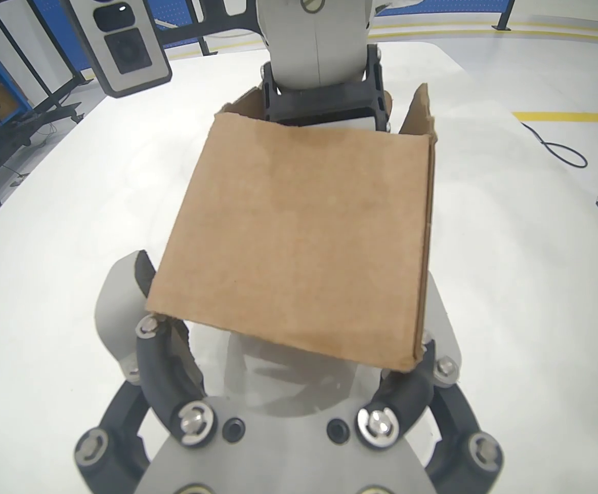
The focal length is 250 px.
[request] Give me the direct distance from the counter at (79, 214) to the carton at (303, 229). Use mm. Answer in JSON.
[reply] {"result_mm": 260}
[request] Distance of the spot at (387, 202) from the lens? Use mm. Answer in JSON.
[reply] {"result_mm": 82}
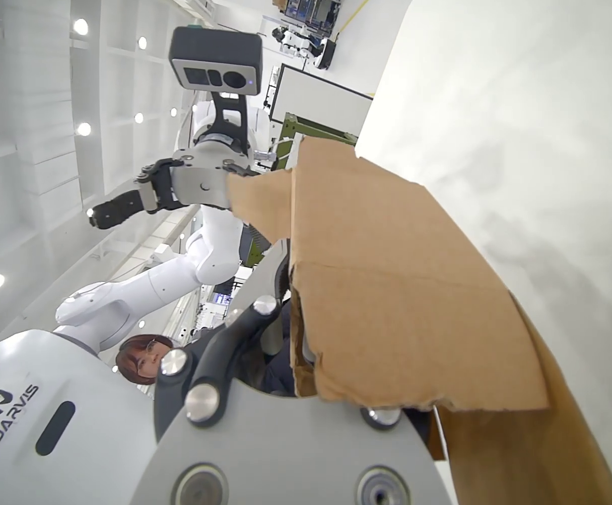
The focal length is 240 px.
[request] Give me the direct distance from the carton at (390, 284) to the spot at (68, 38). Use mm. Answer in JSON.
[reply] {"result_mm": 5760}
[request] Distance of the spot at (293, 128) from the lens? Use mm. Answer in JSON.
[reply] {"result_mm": 834}
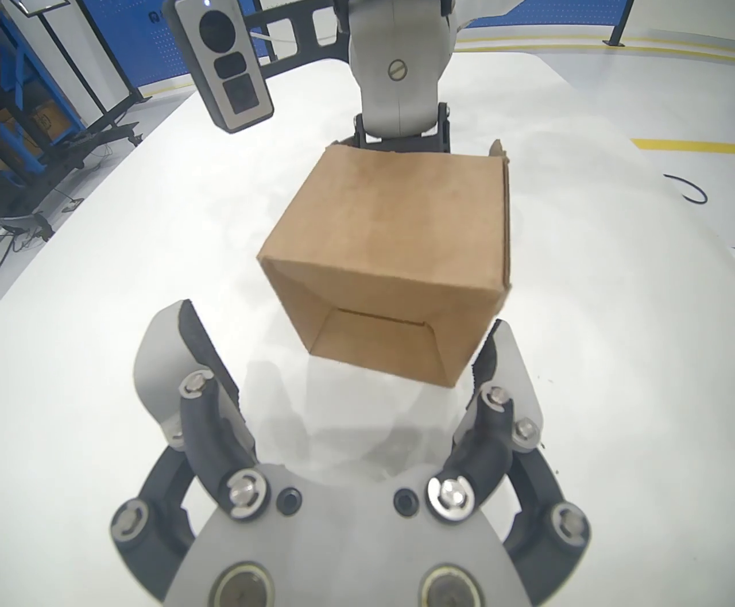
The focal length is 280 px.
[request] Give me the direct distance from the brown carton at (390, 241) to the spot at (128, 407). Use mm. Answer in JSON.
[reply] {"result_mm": 171}
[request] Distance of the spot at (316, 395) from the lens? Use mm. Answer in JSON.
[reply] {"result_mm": 146}
